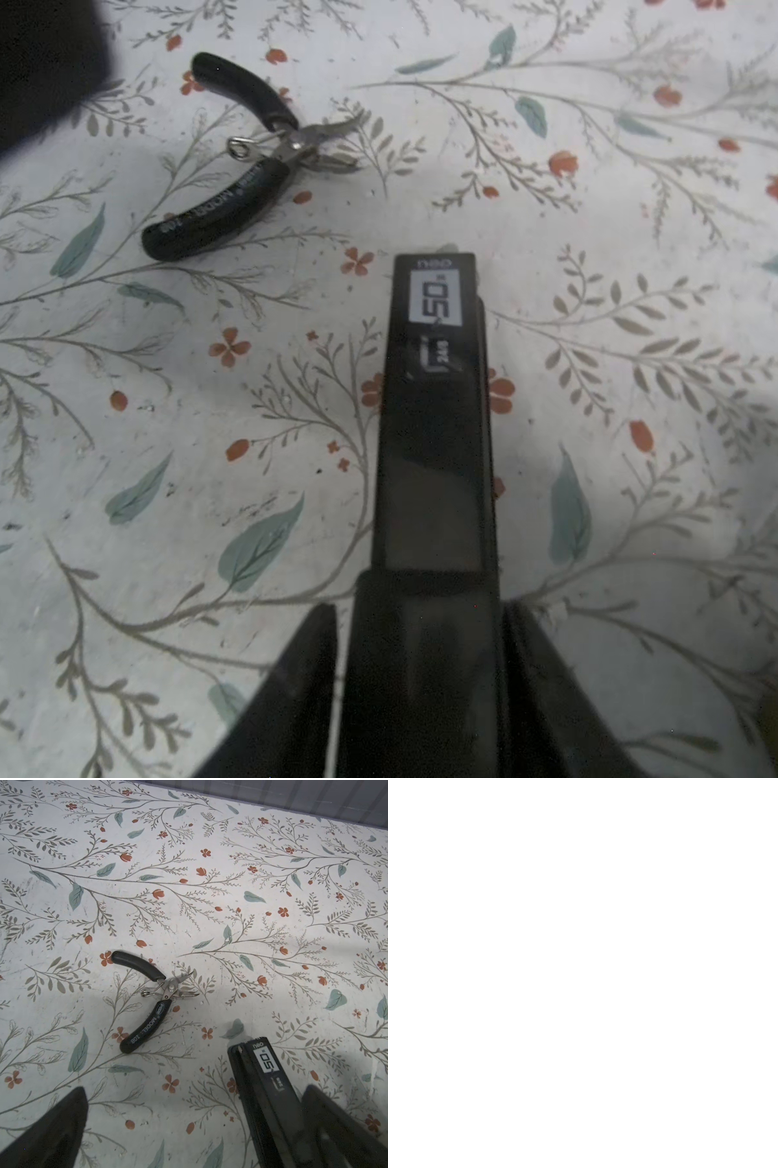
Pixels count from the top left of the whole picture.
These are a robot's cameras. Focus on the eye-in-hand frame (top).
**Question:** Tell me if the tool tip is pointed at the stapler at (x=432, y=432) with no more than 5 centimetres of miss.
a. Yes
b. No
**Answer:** a.

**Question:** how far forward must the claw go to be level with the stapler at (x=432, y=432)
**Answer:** 1.8 centimetres

